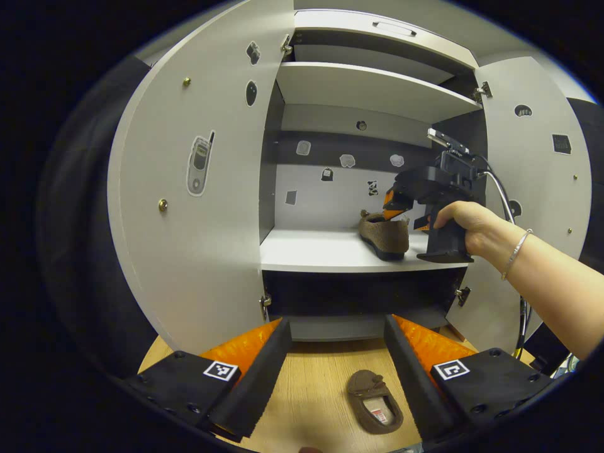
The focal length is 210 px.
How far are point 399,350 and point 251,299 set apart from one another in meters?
0.249

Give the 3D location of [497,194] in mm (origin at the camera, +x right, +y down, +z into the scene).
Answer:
(389, -81, 256)

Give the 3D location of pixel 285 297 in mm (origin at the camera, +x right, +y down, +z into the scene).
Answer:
(-50, 222, 523)

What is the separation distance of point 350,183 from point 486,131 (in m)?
0.453

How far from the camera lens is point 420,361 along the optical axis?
6.6 cm

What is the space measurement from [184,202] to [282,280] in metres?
0.527

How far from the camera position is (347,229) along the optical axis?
608 mm

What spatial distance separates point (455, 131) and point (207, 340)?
69.0cm

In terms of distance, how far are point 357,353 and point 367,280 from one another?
0.269m

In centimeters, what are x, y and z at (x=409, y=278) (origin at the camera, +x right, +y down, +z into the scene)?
(35.8, 20.3, 59.0)

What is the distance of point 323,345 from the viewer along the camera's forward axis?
1.567ft

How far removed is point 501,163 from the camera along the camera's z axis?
23.5 centimetres

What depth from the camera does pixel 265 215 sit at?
0.500 metres

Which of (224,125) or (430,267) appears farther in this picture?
(430,267)

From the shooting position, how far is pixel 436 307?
0.419m

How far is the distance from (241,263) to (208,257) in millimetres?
93

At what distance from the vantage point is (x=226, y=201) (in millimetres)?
208

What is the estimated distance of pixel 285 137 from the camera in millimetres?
583

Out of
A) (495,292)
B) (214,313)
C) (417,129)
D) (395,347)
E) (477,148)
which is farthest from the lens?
(417,129)

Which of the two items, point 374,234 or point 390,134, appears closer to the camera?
point 374,234

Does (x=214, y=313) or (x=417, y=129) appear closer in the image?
(x=214, y=313)

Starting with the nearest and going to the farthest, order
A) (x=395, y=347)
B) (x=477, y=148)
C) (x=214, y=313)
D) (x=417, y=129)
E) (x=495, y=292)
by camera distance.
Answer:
(x=395, y=347) → (x=214, y=313) → (x=495, y=292) → (x=477, y=148) → (x=417, y=129)

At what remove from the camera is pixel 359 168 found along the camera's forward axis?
1.999ft
